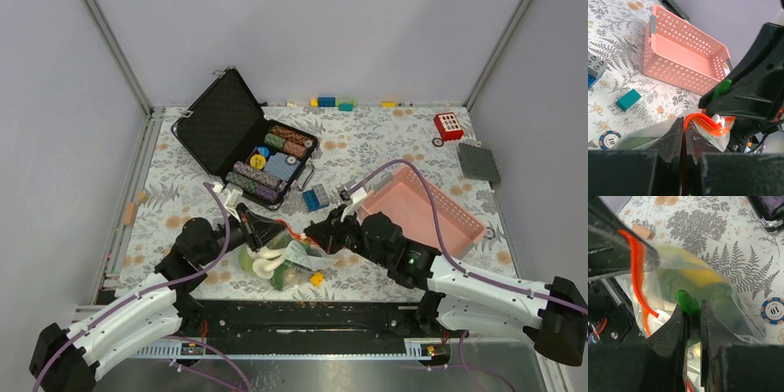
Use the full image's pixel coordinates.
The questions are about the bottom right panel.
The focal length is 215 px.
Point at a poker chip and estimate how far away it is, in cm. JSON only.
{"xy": [774, 309], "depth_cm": 30.9}
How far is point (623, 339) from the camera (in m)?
0.426
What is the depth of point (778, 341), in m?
0.293
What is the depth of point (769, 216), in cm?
33.7
